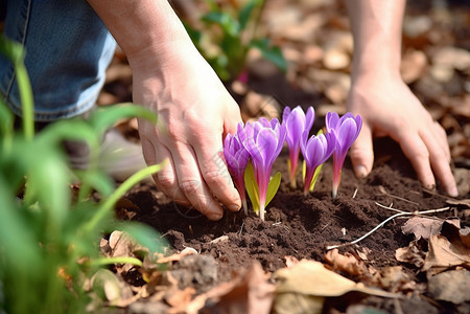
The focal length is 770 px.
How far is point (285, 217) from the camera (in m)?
0.688
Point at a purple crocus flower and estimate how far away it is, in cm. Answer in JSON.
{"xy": [263, 152], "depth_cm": 65.1}
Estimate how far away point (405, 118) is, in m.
0.772
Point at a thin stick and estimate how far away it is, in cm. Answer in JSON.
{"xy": [386, 221], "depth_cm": 68.1}
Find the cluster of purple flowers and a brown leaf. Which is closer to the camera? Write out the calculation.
Cluster of purple flowers: at (298, 140), depth ≈ 69.4 cm
Brown leaf: at (318, 282), depth ≈ 57.2 cm
Depths: 57.2 < 69.4
Closer to the camera: brown leaf
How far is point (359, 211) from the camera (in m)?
0.680
